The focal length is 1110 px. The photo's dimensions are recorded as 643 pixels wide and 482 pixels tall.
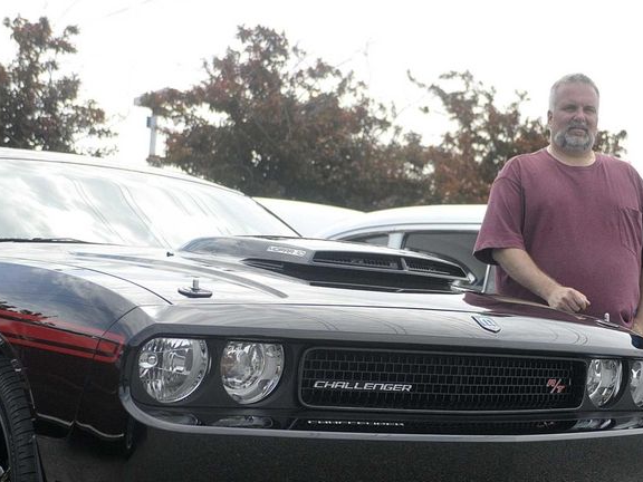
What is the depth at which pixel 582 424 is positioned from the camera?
3081 millimetres

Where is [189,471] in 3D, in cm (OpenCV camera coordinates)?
(-29, 51, 244)

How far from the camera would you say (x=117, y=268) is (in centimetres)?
311

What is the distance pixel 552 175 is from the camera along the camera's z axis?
4228 mm

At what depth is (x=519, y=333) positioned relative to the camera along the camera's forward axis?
2959mm

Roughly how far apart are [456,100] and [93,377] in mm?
22407

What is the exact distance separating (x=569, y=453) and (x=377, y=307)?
0.63 m

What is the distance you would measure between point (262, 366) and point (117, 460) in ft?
1.31

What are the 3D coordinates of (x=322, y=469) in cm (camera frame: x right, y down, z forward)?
(0, 52, 253)

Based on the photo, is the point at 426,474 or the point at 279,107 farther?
the point at 279,107

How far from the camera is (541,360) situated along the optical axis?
3022 mm

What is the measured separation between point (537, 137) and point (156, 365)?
21.1 meters

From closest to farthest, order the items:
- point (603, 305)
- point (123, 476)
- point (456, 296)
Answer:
point (123, 476), point (456, 296), point (603, 305)

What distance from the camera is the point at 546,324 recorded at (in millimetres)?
3114

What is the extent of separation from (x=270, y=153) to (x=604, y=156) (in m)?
21.5

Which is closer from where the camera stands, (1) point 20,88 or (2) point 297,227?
(2) point 297,227

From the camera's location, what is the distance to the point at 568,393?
122 inches

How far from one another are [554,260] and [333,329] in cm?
175

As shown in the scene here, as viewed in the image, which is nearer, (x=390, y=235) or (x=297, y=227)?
(x=390, y=235)

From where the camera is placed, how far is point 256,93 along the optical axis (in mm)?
25536

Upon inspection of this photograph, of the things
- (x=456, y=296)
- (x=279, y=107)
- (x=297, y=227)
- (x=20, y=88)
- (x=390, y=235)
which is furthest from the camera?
(x=279, y=107)

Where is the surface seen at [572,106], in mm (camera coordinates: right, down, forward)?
(974, -523, 4293)

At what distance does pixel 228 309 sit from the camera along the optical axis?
2630 mm
